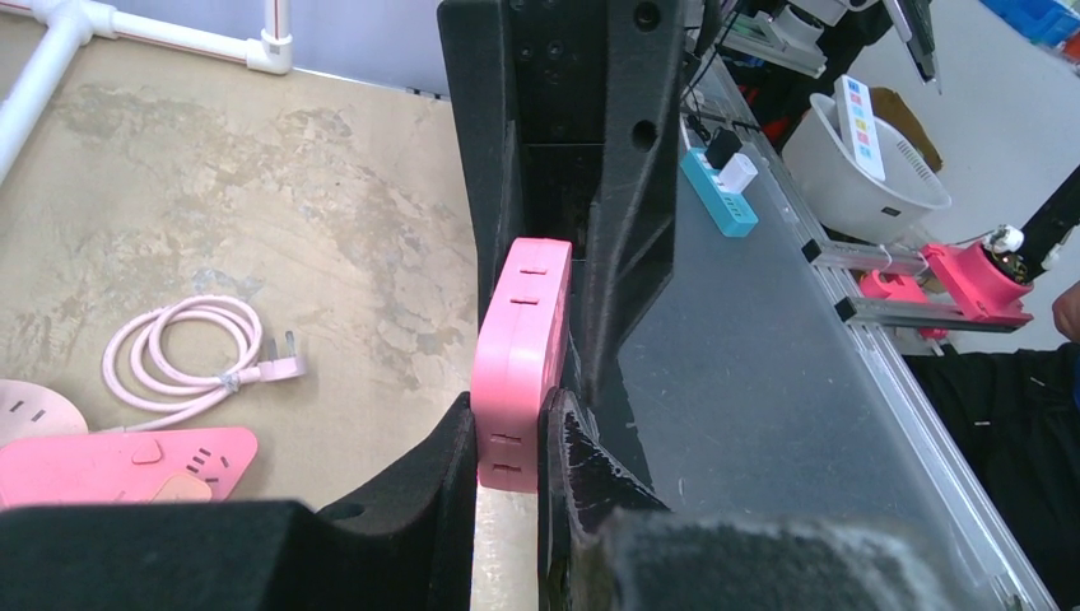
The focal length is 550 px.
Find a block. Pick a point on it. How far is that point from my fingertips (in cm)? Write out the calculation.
Where the fingertips would meet: at (519, 400), depth ≈ 14.8 cm
Block: at (516, 357), depth ≈ 12.4 cm
Forward = object depth - fingertip depth = 12.4 - 14.8 = -2.4 cm
Right of the fingertips ≈ 0.1 cm
Down from the fingertips ≈ -1.4 cm
Straight-line distance = √(forward² + right² + down²) = √((-2.4)² + 0.1² + (-1.4)²) = 2.8 cm
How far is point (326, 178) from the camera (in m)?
0.597
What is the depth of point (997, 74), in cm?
217.7
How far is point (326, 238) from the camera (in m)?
0.551
